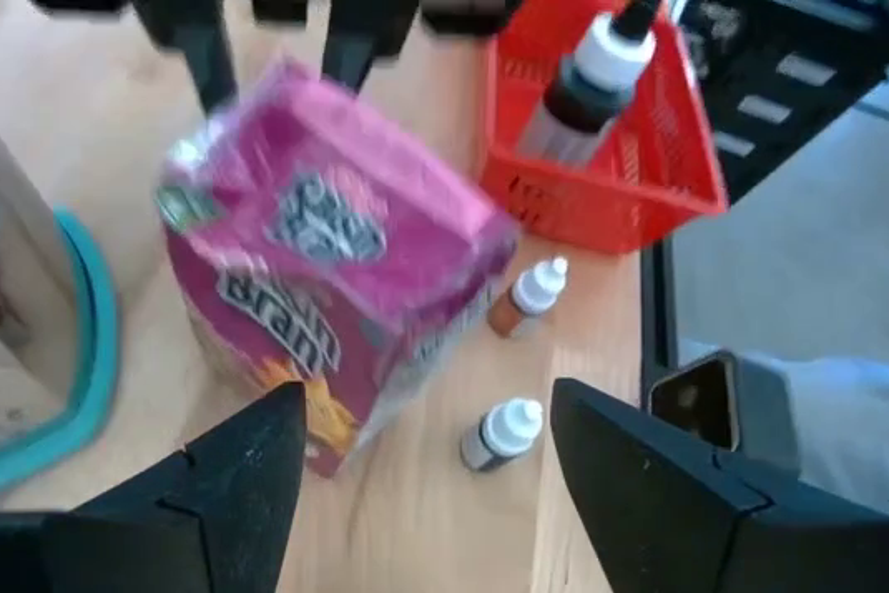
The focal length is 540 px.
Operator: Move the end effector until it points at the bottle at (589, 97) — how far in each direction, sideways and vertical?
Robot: Right by 76 mm, up by 60 mm.
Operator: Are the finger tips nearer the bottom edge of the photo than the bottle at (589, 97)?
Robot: Yes.
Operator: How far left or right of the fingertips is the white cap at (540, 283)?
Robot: Right by 55 mm.
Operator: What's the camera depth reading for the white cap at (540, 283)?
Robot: Approx. 214 mm.
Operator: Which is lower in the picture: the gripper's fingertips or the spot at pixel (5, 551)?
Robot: The spot at pixel (5, 551).
